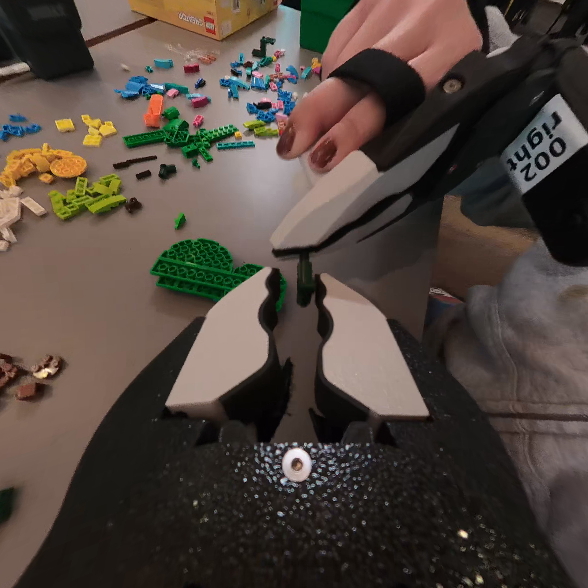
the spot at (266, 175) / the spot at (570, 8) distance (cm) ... 469.8
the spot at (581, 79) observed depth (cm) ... 11.5
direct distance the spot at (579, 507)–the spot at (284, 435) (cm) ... 15.3
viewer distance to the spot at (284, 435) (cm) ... 17.3
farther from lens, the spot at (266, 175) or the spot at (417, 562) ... spot at (266, 175)
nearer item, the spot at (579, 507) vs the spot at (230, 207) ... spot at (579, 507)
